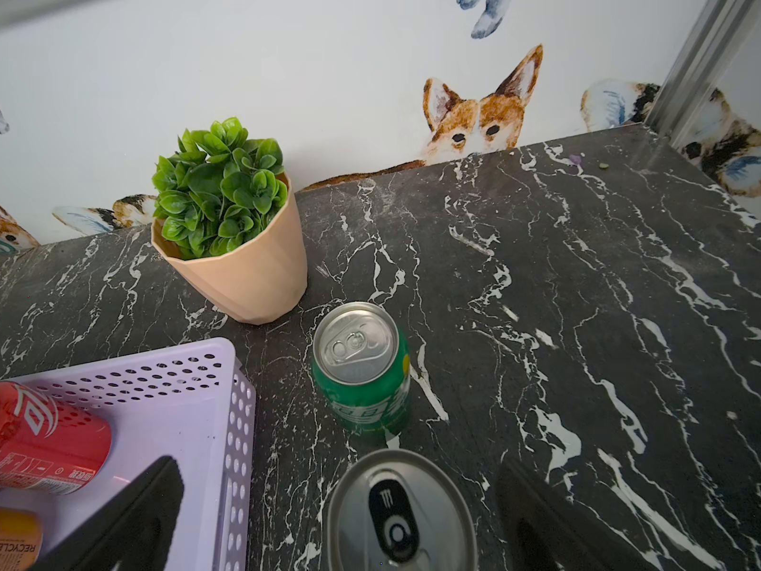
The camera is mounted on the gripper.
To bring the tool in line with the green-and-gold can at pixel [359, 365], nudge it right.
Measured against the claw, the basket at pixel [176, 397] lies left.
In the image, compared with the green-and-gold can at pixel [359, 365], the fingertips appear lower.
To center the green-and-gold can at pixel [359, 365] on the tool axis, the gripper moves 11 mm right and 36 mm down.
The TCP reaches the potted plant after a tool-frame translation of 96 mm left, 11 mm up and 199 mm forward.
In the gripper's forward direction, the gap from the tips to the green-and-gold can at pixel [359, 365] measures 90 mm.
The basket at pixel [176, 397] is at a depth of 323 mm.
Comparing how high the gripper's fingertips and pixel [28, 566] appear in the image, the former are higher.
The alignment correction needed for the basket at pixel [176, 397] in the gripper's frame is 166 mm left and 147 mm down.
